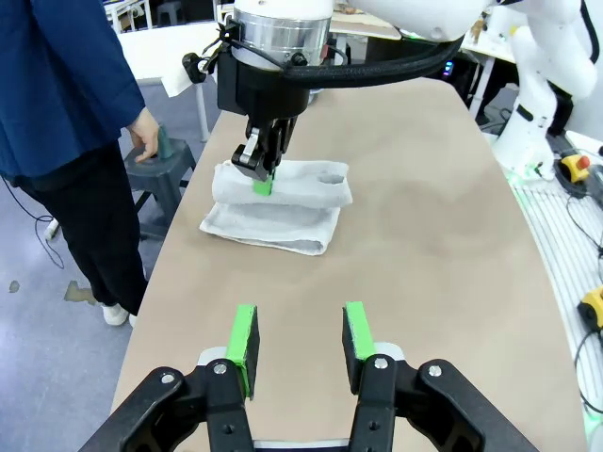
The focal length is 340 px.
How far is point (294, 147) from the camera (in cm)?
62.4
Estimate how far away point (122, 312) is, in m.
1.268
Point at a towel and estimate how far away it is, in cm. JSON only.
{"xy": [296, 218], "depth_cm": 50.7}
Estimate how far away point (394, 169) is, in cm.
59.6
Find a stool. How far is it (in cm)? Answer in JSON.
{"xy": [155, 176], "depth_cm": 126.3}
